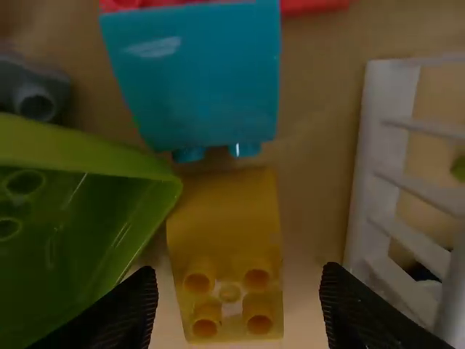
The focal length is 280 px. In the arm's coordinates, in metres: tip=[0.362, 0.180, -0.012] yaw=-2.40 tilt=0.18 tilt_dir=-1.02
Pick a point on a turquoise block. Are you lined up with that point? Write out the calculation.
Turquoise block: at (204, 79)
Spot straight below the gripper: (240, 280)
Error right in the picture ≈ -0.008 m
Error up in the picture ≈ 0.062 m
Picture right, in the arm's axes = (cos(yaw), sin(yaw)) = (cos(-2.40), sin(-2.40)) = (-0.737, -0.675)
Picture up, in the arm's axes = (-sin(yaw), cos(yaw)) = (0.675, -0.737)
Move = error right × picture right + error up × picture up = -0.008 × (-0.737, -0.675) + 0.062 × (0.675, -0.737) = (0.048, -0.040) m
Target = tip + move = (0.362, 0.180) + (0.048, -0.040) = (0.410, 0.140) m
Length of the move = √(0.048² + (-0.040)²) = 0.062 m
Lined up (within 0.02 m)? 0.062 ≥ 0.02, so no
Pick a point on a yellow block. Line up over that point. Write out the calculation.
Yellow block: at (227, 233)
Spot straight below the gripper: (240, 280)
Error right in the picture ≈ -0.005 m
Error up in the picture ≈ 0.023 m
Picture right, in the arm's axes = (cos(yaw), sin(yaw)) = (cos(-2.40), sin(-2.40)) = (-0.737, -0.675)
Picture up, in the arm's axes = (-sin(yaw), cos(yaw)) = (0.675, -0.737)
Move = error right × picture right + error up × picture up = -0.005 × (-0.737, -0.675) + 0.023 × (0.675, -0.737) = (0.019, -0.014) m
Target = tip + move = (0.362, 0.180) + (0.019, -0.014) = (0.381, 0.166) m
Length of the move = √(0.019² + (-0.014)²) = 0.024 m
Lined up before moving (within 0.02 m)? 0.024 ≥ 0.02, so no
